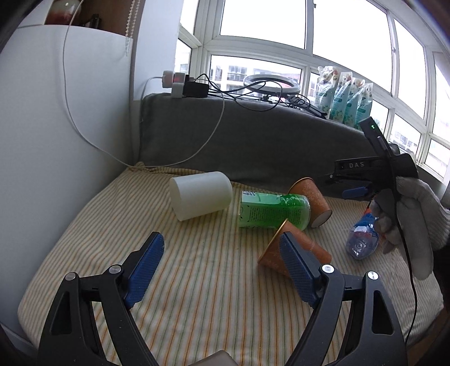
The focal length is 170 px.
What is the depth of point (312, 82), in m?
0.921
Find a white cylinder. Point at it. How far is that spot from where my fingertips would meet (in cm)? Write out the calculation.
Where the fingertips would meet: at (221, 232), depth ≈ 13.1 cm
White cylinder: at (196, 194), depth ≈ 26.3 cm
Ahead = object depth - fingertip depth = 26.3 - 13.1 = 13.2 cm
Right of the fingertips ≈ -3.9 cm
Down from the fingertips ≈ -2.3 cm
Distance = sqrt(ahead^2 + right^2 + down^2) = sqrt(13.2^2 + (-3.9)^2 + (-2.3)^2) = 14.0 cm
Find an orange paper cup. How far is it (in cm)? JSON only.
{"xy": [305, 187], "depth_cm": 30.8}
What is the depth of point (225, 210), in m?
0.325
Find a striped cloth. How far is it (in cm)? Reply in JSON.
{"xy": [210, 299], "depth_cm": 17.3}
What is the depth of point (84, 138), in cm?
27.9
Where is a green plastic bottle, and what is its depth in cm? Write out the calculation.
Pixel: (261, 210)
Edges: (273, 228), (276, 194)
Size in pixels = sqrt((276 - 273)^2 + (228 - 194)^2) = 34 px
True size ≈ 5.4 cm
Distance = focal length * true size / size in pixels = 170 * 5.4 / 34 = 27.0 cm
